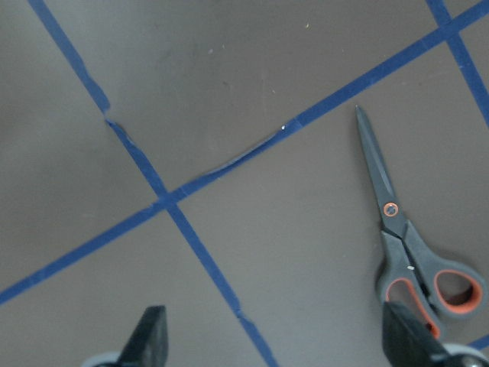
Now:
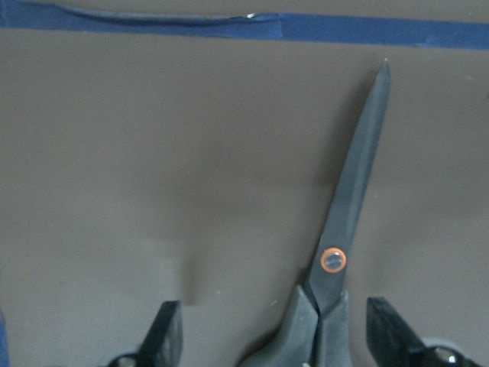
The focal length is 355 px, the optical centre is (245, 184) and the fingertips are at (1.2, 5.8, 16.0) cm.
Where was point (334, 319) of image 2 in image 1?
[410, 237]
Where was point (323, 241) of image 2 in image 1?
[380, 203]
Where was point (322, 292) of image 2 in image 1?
[395, 227]
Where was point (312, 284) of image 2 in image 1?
[388, 226]
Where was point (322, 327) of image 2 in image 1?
[406, 244]
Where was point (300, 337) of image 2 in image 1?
[398, 255]
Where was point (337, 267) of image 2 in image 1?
[394, 211]
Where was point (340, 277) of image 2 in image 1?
[399, 215]
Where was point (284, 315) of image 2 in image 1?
[383, 249]
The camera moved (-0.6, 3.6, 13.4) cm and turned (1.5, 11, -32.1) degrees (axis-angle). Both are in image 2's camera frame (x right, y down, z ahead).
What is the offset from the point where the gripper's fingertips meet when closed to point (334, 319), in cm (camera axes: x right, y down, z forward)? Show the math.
Same point in image 1: (410, 237)
Lens distortion: small
Corrected for the turn = (410, 237) rotated by (-1.5, -11, 32.1) degrees = (285, 301)
Disparity in x = 285 − 334 = -49 px
Pixels from centre = 285 − 245 = 40 px
Depth = (focal length × move right − pixels from centre × move ahead) ÷ disparity = (355 × (-0.6) − 40 × 13.4) ÷ (-49) = (-213 − 536) ÷ (-49) = -749 ÷ (-49) = 15.3 cm
Right of the camera = (x − centre x) × depth ÷ focal length = (334 − 245) × 15.3 ÷ 355 = 3.8 cm
Down from the camera = (y − centre y) × depth ÷ focal length = (319 − 184) × 15.3 ÷ 355 = 5.8 cm
From the fingertips = (right, down, depth) − fingertips = (3.8, 5.8, 15.3) − (1.2, 5.8, 16.0) = (2.6, 0.0, -0.7) cm
Between the fingers? maybe
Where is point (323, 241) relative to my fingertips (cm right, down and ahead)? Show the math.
Same point in image 1: (380, 203)
Lens distortion: small
Corrected for the turn = (380, 203) rotated by (-1.5, -11, 32.1) degrees = (279, 259)
Disparity in x = 279 − 323 = -44 px
Pixels from centre = 279 − 245 = 34 px
Depth = (focal length × move right − pixels from centre × move ahead) ÷ disparity = (355 × (-0.6) − 34 × 13.4) ÷ (-44) = (-213 − 455.6) ÷ (-44) = -668.6 ÷ (-44) = 15.2 cm
Right of the camera = (x − centre x) × depth ÷ focal length = (323 − 245) × 15.2 ÷ 355 = 3.3 cm
Down from the camera = (y − centre y) × depth ÷ focal length = (241 − 184) × 15.2 ÷ 355 = 2.4 cm
From the fingertips = (right, down, depth) − fingertips = (3.3, 2.4, 15.2) − (1.2, 5.8, 16.0) = (2.1, -3.4, -0.8) cm
Between the fingers? no
